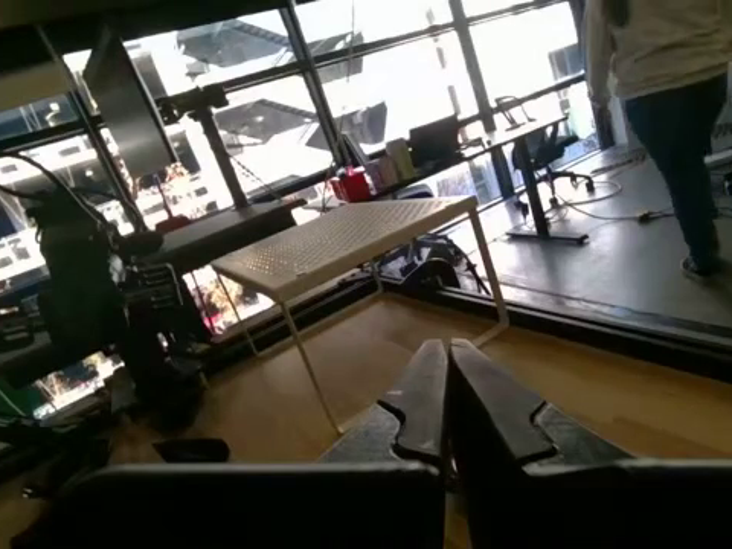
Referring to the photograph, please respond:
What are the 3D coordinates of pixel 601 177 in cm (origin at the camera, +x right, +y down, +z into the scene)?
(206.1, -84.8, 418.5)

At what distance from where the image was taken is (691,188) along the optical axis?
192.0cm

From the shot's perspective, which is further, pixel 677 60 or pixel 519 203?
pixel 519 203

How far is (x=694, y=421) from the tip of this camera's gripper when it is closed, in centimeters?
30.8

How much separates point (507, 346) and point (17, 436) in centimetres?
60.4

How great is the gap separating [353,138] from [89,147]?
172.0cm

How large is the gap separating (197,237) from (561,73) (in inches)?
170.72

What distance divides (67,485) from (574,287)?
2406 mm

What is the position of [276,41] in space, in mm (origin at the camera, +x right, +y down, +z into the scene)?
(-610, -1605, 3464)

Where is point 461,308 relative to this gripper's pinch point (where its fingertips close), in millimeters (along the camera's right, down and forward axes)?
(105, 25, 526)

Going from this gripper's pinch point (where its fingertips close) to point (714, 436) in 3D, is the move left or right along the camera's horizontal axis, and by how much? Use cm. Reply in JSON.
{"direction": "right", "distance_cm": 20.8}

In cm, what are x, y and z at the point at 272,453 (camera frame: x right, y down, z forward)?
(-8.9, 17.1, 48.0)

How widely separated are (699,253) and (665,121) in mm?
685

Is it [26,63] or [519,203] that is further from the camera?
[519,203]

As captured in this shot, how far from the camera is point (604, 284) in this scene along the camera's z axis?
7.840ft

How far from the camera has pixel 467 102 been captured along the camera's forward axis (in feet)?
13.455

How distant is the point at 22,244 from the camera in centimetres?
307.0

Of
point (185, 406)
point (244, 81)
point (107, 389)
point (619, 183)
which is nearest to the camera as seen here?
point (185, 406)

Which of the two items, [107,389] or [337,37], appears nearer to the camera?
[107,389]

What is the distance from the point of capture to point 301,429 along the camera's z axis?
503 millimetres

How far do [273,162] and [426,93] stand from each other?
1.345m

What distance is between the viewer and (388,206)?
61.8 cm

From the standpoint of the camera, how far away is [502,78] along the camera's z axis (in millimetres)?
4218

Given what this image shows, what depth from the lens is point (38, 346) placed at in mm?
535

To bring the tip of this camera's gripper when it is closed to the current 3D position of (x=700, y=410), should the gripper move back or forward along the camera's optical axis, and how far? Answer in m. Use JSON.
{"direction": "forward", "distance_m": 0.220}

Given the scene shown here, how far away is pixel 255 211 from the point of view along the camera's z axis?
1.344 meters

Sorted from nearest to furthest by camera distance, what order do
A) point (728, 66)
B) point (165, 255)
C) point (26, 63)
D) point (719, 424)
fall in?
point (719, 424), point (165, 255), point (728, 66), point (26, 63)
